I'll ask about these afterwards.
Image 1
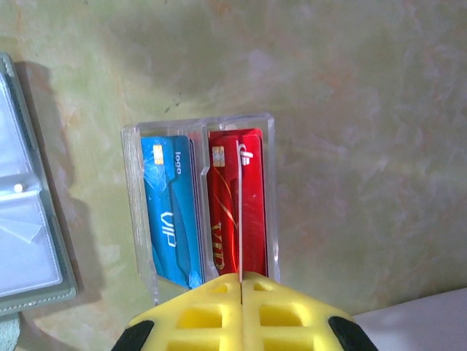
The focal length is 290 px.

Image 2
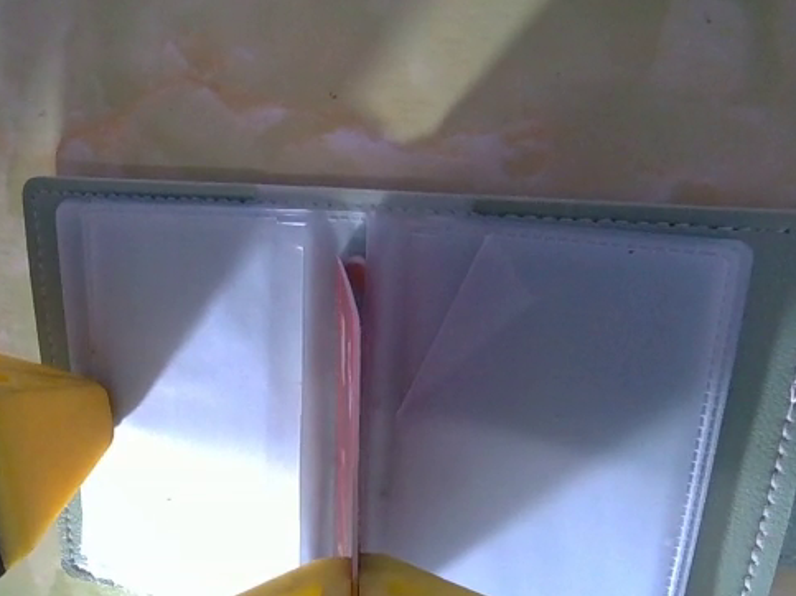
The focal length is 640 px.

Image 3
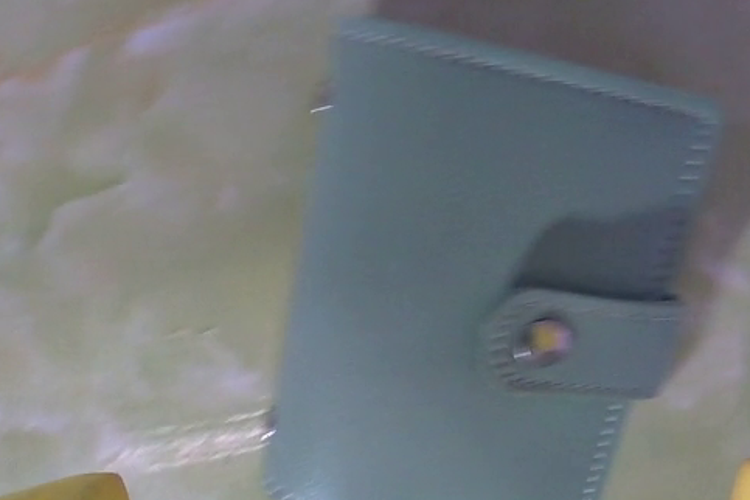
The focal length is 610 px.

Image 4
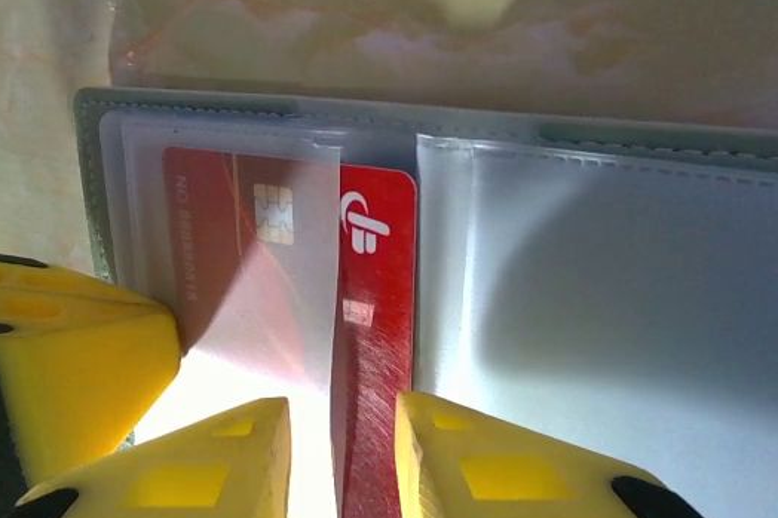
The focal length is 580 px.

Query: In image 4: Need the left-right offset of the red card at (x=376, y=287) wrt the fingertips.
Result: Right by 0.6 centimeters
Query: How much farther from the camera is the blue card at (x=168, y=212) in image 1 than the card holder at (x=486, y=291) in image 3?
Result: 4.4 centimeters
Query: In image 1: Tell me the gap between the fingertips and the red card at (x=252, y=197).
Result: ~5.7 centimeters
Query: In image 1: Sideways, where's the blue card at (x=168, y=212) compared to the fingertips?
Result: Left by 4.0 centimeters
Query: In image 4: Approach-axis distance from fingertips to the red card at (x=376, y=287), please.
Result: ~1.3 centimeters
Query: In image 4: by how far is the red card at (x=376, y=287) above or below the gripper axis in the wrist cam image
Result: Up by 1.7 centimeters
